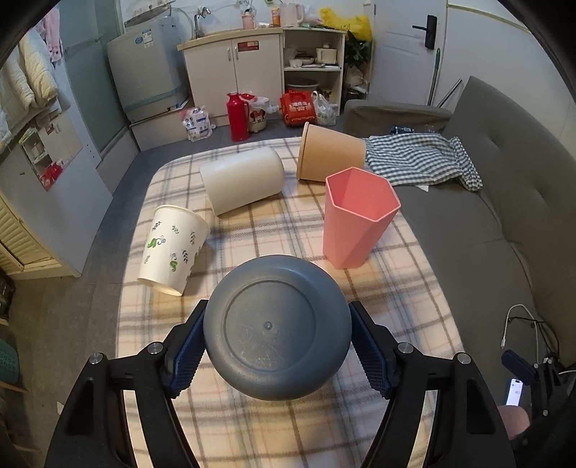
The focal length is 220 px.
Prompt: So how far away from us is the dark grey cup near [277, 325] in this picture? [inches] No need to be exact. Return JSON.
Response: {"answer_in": 3}

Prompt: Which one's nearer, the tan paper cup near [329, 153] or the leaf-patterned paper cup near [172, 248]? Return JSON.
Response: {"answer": "leaf-patterned paper cup"}

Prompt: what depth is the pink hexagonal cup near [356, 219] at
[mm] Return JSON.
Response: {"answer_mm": 166}

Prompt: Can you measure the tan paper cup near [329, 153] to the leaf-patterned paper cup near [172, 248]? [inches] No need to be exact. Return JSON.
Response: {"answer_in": 9}

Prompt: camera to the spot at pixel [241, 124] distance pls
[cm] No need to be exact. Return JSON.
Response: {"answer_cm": 131}

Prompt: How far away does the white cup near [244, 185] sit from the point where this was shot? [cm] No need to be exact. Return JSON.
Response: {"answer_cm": 26}

